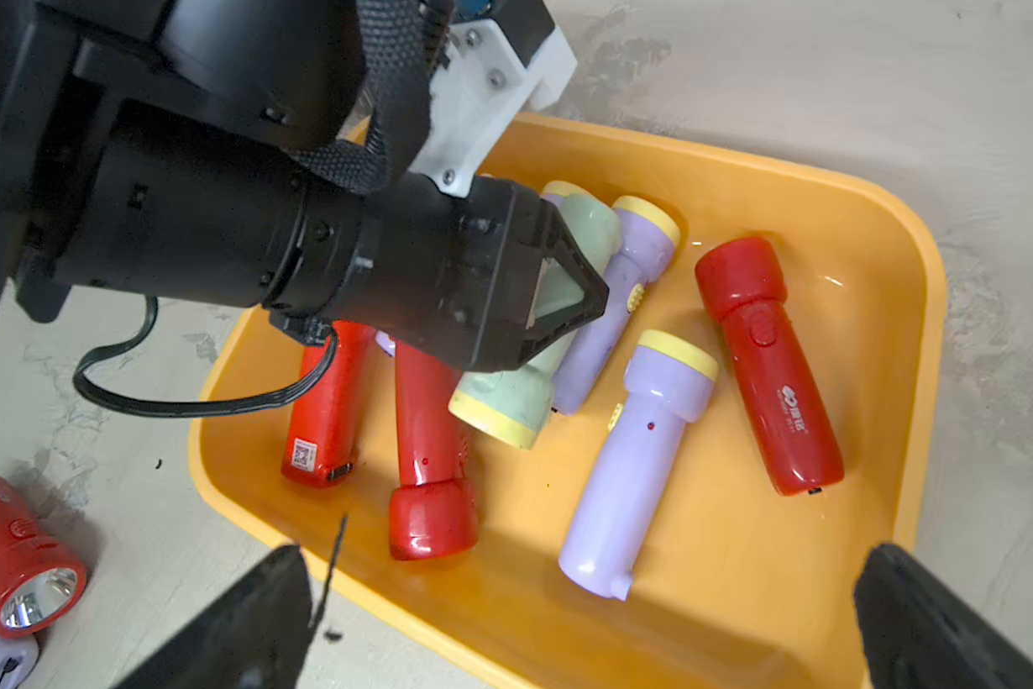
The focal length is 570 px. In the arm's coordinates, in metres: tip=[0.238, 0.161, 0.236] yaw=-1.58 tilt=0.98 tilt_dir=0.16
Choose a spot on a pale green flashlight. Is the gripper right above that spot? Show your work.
Pale green flashlight: at (532, 393)
Spot straight below the gripper: (695, 591)
Gap right in the picture: about -0.069 m
Gap up in the picture: about 0.079 m
Picture right, in the arm's axes = (cos(yaw), sin(yaw)) = (cos(-1.58), sin(-1.58)) = (-0.009, -1.000)
Picture up, in the arm's axes = (-sin(yaw), cos(yaw)) = (1.000, -0.009)
Move = gap right * picture right + gap up * picture up = -0.069 * (-0.009, -1.000) + 0.079 * (1.000, -0.009) = (0.080, 0.068) m
New position = tip + move = (0.238, 0.161) + (0.080, 0.068) = (0.318, 0.229) m
Distance to move = sqrt(0.080^2 + 0.068^2) = 0.105 m
Lined up (within 0.02 m)? 0.105 >= 0.02, so no
